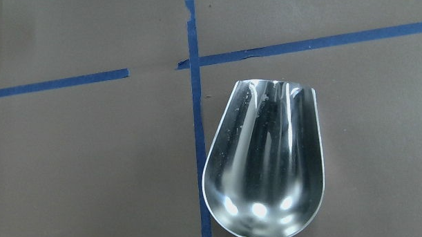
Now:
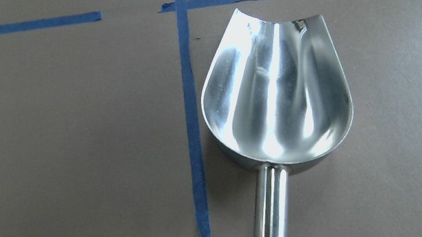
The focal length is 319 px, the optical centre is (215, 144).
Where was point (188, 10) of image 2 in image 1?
[200, 67]
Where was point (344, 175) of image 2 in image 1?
[322, 229]
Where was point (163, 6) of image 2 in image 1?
[179, 63]
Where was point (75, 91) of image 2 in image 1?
[112, 143]
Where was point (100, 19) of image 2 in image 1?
[127, 76]
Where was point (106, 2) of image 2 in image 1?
[132, 59]
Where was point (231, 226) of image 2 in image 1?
out of view
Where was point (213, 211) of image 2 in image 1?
out of view
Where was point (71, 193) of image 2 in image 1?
[114, 226]
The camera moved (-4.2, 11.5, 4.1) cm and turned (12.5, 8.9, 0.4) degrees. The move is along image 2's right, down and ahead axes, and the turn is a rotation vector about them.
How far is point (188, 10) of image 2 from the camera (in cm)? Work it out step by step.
Same point in image 1: (200, 67)
Lens distortion: small
Corrected for the turn = (200, 67) rotated by (-12.5, -8.9, -0.4) degrees = (150, 138)
Parallax in y = 138 - 10 = 128 px
Pixels from centre = 138 - 144 = -6 px
Depth = (focal length · move down - pixels from centre · move ahead) / parallax = (319 · 11.5 - (-6) · 4.1) / 128 = (3668.5 - (-24.6)) / 128 = 3693.1 / 128 = 28.9 cm
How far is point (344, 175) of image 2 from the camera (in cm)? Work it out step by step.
Same point in image 1: (322, 229)
Lens distortion: small
Corrected for the turn = (322, 229) rotated by (-12.5, -8.9, -0.4) degrees = (277, 304)
Parallax in y = 304 - 175 = 129 px
Pixels from centre = 304 - 144 = 160 px
Depth = (focal length · move down - pixels from centre · move ahead) / parallax = (319 · 11.5 - 160 · 4.1) / 129 = (3668.5 - 656) / 129 = 3012.5 / 129 = 23.4 cm
